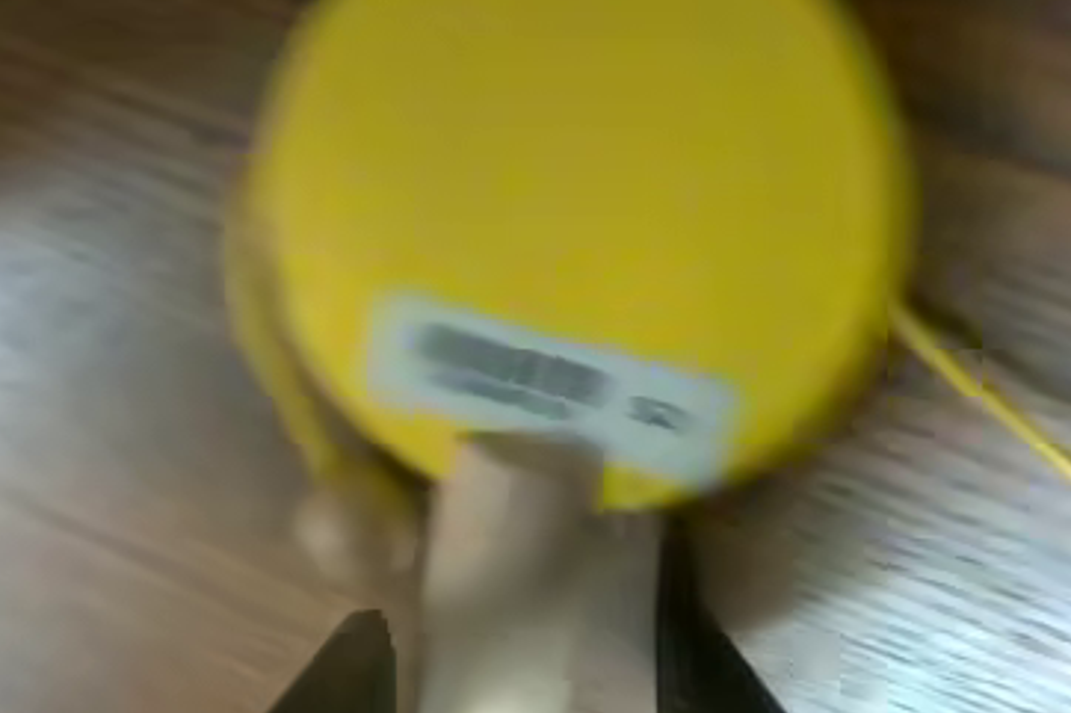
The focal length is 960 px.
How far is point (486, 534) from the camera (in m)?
0.081
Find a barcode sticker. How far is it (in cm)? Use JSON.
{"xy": [465, 368], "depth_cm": 7.7}
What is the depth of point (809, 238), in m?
0.070
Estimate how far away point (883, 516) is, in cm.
8.9
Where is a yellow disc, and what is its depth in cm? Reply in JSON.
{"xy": [578, 196], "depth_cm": 7.1}
